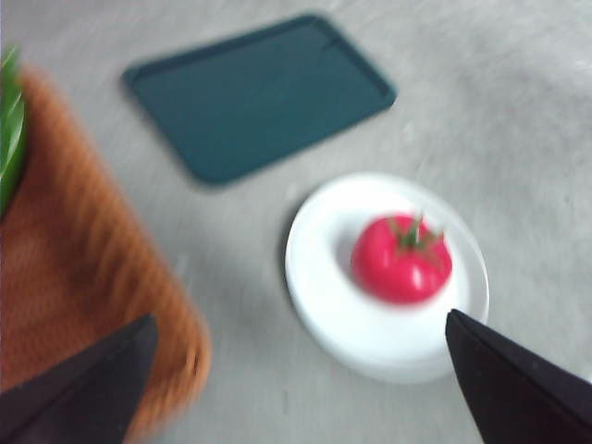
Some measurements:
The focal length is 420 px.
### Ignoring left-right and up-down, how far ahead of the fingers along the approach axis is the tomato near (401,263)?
Approximately 18.1 cm.

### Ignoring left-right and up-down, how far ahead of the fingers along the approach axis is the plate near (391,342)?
Approximately 18.9 cm.

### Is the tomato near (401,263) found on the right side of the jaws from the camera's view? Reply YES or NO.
YES

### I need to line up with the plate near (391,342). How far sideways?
From here, 7.3 cm to the right.

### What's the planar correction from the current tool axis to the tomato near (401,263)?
It's 7.3 cm to the right and 6.8 cm down.

